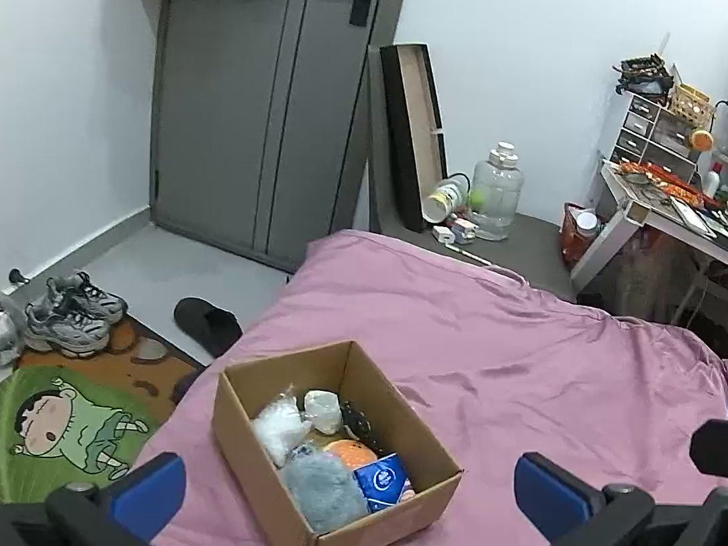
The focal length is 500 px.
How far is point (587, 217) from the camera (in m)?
1.020
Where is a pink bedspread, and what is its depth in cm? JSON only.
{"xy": [510, 370], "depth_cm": 69.9}
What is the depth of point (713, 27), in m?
0.839
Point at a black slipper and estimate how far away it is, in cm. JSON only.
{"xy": [215, 328], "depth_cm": 130.5}
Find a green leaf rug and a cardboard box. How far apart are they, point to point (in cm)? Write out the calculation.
Green leaf rug: at (47, 428), depth ≈ 99.2 cm
Cardboard box: at (342, 367), depth ≈ 57.3 cm
Gap across the image ≈ 71.4 cm
Depth gap = 99.2 - 57.3 = 41.9 cm
Straight-line distance = sqrt(gap across the image^2 + depth gap^2) = sqrt(71.4^2 + 41.9^2) = 82.8 cm
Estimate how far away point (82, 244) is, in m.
1.463
